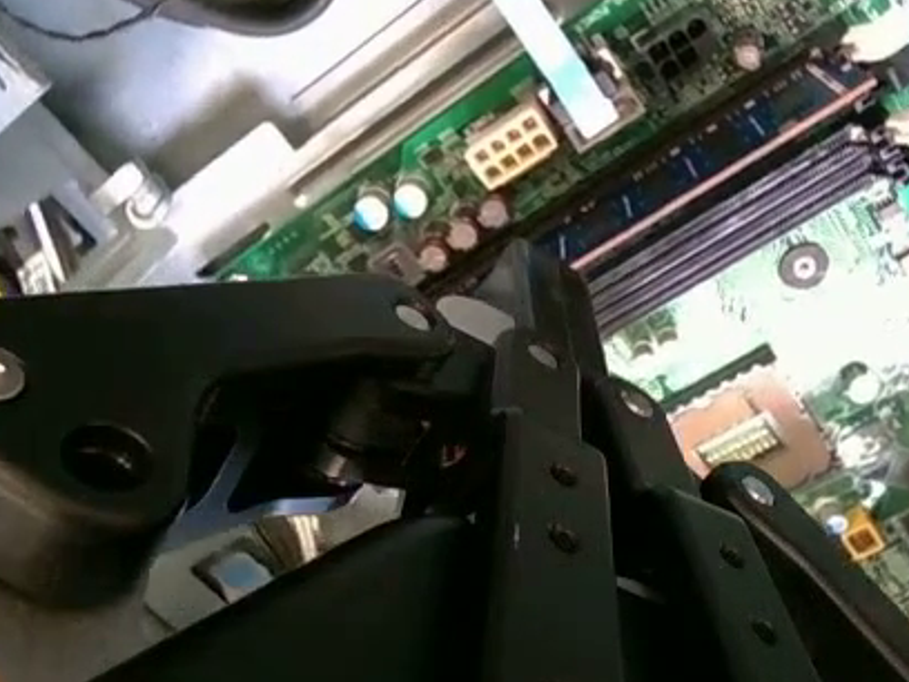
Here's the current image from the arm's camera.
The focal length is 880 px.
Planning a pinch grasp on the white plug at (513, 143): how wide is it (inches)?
0.5in
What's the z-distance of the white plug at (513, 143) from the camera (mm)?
190mm
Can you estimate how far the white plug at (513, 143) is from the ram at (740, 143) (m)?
0.048m
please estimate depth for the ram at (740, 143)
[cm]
17.4cm
